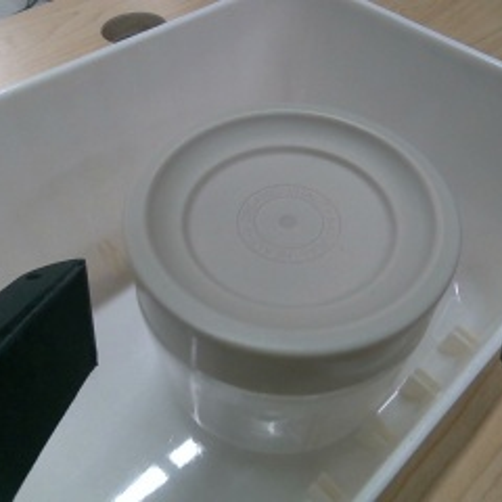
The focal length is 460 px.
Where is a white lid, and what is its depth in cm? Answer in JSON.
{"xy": [293, 224], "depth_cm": 11.1}
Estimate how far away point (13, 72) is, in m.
0.304
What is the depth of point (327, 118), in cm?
12.8
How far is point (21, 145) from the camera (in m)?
0.143
